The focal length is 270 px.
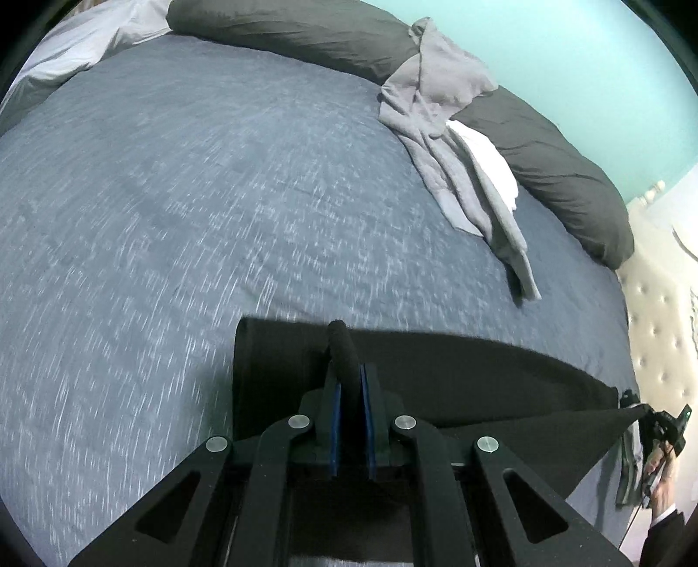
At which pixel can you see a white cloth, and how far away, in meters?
[488, 157], 0.441 meters

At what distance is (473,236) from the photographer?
0.36 meters

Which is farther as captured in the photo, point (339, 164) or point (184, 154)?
point (339, 164)

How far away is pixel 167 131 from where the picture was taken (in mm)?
228

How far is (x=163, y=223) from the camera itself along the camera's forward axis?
0.617ft

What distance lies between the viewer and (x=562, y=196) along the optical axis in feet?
1.92

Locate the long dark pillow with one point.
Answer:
(305, 31)

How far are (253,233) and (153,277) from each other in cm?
9.6

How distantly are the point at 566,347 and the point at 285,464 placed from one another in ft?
1.83

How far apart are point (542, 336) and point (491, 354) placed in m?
0.19

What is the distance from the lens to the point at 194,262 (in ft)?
0.62

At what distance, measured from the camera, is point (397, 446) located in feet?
0.23

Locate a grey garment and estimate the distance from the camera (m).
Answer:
(440, 131), 0.439 m

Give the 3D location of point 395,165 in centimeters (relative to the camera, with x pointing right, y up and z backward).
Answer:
(6.8, 19.7, -36.3)

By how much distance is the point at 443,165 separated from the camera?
375 mm

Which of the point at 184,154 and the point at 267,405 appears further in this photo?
the point at 184,154

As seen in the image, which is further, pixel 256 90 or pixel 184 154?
pixel 256 90

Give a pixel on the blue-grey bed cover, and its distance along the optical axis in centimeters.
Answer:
[196, 196], 21.3 centimeters

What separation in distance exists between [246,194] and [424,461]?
0.850ft

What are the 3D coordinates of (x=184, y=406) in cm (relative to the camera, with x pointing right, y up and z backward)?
(-11.1, -7.3, -14.4)

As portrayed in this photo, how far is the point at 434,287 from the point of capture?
11.26 inches
